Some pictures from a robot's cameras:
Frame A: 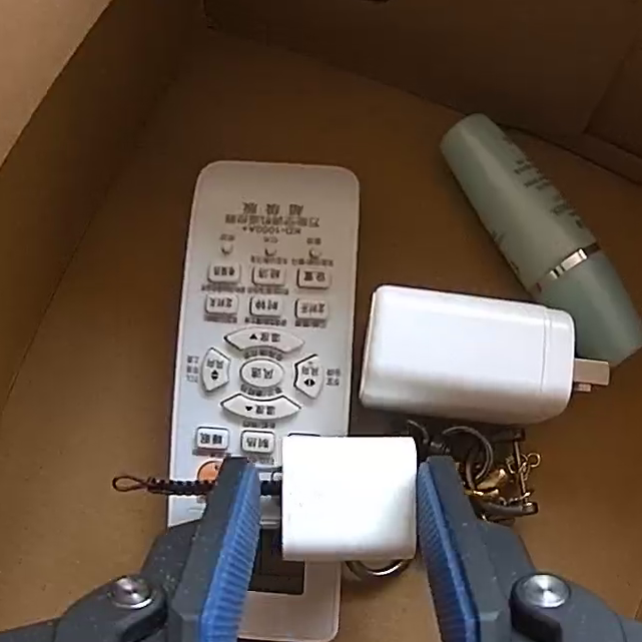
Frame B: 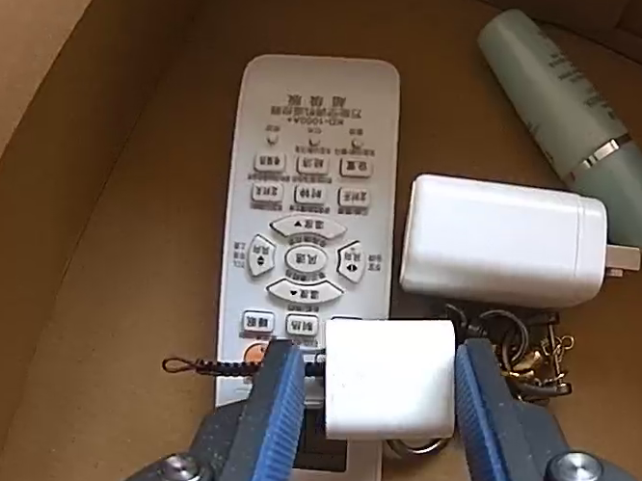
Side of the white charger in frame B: right.
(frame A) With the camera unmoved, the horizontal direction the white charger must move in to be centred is left.
